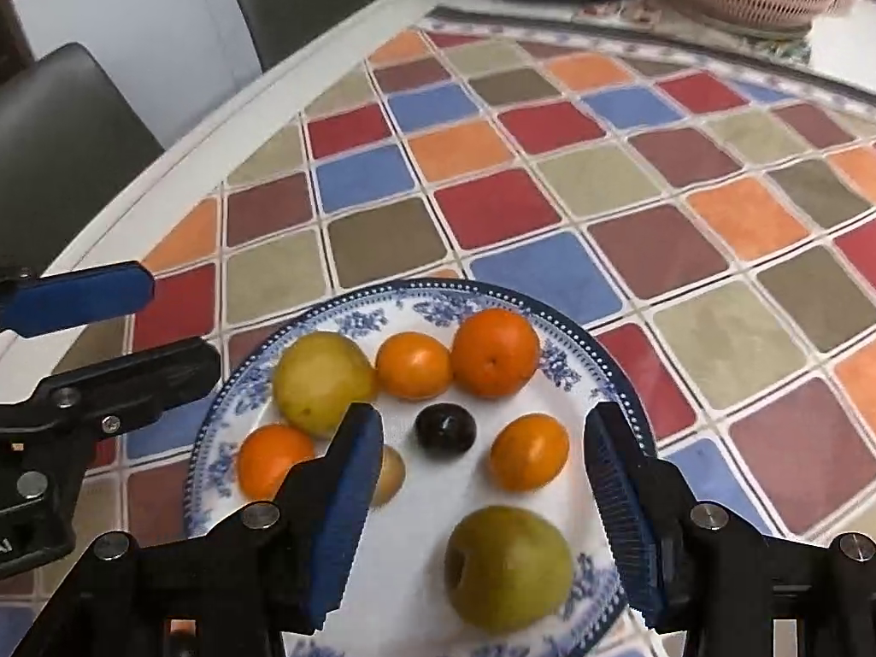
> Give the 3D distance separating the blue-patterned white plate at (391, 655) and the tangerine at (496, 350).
Estimated: 5.5 inches.
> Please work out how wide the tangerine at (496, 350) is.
I'd say 1.5 inches.
